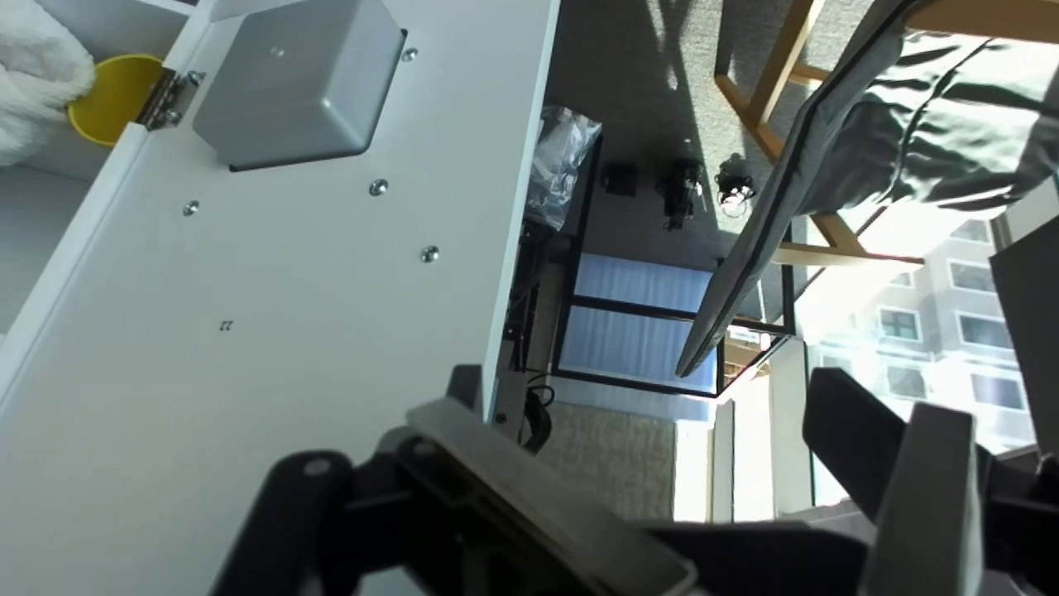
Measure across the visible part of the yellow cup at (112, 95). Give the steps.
True size ≈ 7.1 cm
Edge pixels: (84, 136), (141, 55)
Size in pixels = √((141 − 84)² + (136 − 55)²) = 99 px
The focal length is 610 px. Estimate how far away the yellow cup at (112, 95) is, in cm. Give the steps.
Distance = focal length × true size / size in pixels = 610 × 7.1 / 99 = 43.7 cm
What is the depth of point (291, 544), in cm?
8.3
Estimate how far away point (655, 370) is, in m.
2.612
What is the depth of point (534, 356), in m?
2.553
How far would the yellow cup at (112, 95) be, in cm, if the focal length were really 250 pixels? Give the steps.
Distance = focal length × true size / size in pixels = 250 × 7.1 / 99 = 17.9 cm
